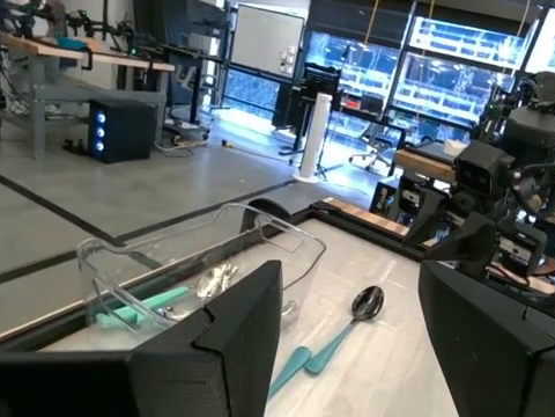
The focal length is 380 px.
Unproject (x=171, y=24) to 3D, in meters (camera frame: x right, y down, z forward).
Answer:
(-0.981, -1.722, 3.636)

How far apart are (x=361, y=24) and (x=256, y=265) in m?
4.57

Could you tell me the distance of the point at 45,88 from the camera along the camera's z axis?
3.00m

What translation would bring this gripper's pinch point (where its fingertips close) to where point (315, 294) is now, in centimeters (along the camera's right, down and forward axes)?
(3.8, 11.3, 46.8)

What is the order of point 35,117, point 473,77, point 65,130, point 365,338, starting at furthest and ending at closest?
point 473,77
point 65,130
point 35,117
point 365,338

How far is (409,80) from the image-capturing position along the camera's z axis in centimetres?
421.7

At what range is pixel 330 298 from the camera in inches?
22.66

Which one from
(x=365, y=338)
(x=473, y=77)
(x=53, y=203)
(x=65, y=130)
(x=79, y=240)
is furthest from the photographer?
(x=473, y=77)

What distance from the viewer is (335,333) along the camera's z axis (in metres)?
0.50

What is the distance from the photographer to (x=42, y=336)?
1.309ft

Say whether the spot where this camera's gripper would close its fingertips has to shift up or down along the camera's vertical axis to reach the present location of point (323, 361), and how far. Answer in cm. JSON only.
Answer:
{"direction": "down", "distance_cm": 16.2}

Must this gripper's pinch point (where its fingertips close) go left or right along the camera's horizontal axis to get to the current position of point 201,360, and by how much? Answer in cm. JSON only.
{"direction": "left", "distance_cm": 3.3}

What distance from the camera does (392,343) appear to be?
499 mm

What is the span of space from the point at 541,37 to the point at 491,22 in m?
0.53

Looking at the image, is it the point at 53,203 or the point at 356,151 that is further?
the point at 356,151

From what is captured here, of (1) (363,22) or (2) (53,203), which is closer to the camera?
(2) (53,203)

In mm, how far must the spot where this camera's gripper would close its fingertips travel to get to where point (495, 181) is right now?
357

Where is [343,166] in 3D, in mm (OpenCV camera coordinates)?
(846, -530, 4661)

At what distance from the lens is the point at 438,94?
13.511ft

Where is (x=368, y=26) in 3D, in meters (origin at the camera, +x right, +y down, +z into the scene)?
(1.089, -2.176, 4.381)

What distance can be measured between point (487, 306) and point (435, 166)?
1979mm

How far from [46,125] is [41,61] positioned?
601mm

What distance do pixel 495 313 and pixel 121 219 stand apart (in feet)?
8.53

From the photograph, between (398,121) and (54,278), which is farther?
(398,121)

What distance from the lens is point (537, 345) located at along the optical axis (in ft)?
0.18

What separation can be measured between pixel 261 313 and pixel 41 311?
183.5 centimetres

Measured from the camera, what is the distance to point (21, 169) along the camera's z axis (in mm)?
2871
